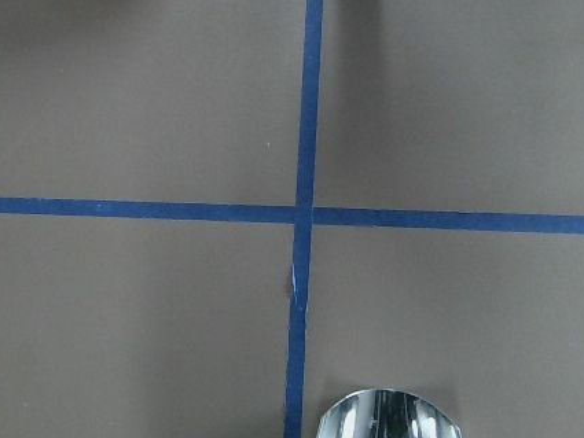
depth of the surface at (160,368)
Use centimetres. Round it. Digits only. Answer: 36
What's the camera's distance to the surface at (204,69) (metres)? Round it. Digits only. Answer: 0.38
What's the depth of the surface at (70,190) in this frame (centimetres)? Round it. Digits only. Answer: 38
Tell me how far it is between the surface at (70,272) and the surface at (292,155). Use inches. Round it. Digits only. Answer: 6
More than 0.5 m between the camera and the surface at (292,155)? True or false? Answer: false
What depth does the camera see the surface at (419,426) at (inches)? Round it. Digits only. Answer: 13
